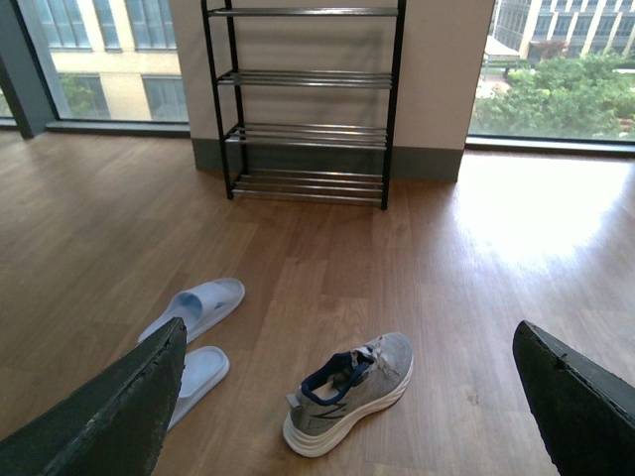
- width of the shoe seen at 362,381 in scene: 0.101 m
